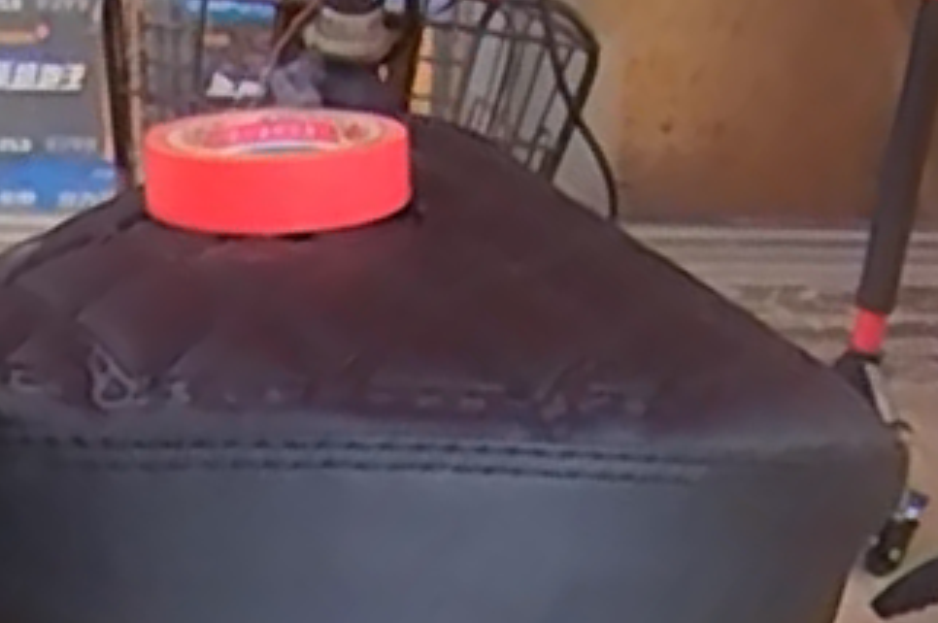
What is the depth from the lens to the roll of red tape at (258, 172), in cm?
36.2
